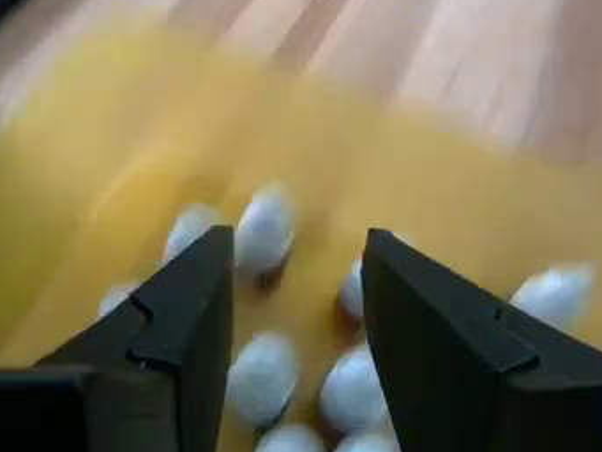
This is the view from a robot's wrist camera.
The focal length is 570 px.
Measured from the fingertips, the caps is seven centimetres away.
